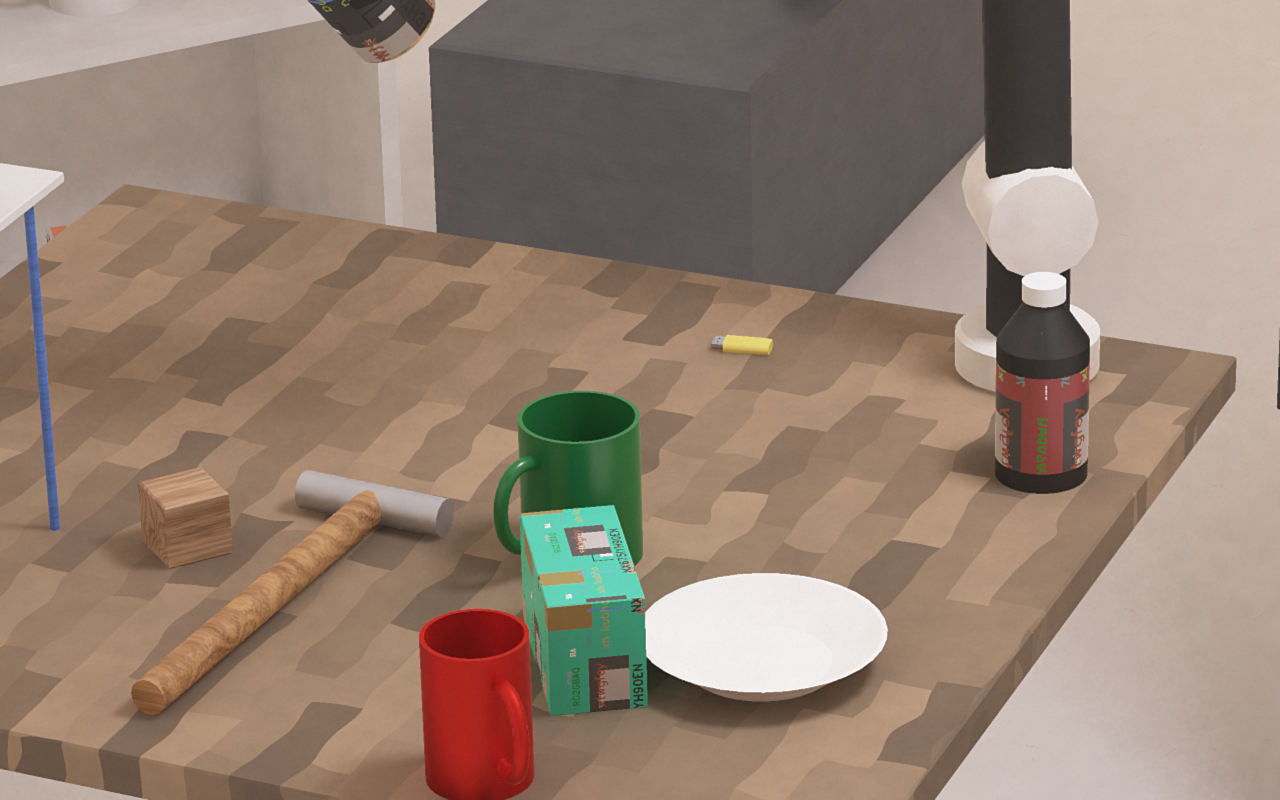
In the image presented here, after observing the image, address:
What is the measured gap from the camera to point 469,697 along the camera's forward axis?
2.961 metres

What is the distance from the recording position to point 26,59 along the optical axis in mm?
4251

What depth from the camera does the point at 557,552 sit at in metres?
3.122

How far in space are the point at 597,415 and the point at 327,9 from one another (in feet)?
1.091

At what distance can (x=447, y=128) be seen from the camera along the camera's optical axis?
516.6 centimetres

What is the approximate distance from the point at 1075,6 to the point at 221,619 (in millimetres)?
3128

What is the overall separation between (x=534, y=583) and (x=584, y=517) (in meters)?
0.070

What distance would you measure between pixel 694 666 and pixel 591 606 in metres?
0.109

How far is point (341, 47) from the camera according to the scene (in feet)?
14.709

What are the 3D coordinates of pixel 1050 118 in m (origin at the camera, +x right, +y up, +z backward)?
(0.289, 0.198, -3.425)

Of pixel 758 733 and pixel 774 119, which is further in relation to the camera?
pixel 774 119

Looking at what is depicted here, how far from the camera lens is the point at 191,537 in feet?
10.766

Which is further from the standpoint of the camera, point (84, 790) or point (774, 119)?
point (774, 119)

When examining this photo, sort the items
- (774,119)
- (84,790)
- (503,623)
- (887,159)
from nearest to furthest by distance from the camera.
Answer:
1. (503,623)
2. (84,790)
3. (774,119)
4. (887,159)

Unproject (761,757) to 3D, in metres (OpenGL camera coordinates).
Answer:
(0.076, -0.223, -3.037)

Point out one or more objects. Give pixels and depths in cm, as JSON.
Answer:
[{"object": "mug", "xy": [576, 462], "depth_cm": 321.7}, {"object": "plug", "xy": [743, 344], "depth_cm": 356.9}]

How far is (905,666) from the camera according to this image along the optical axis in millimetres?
3139

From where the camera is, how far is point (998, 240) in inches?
135.56
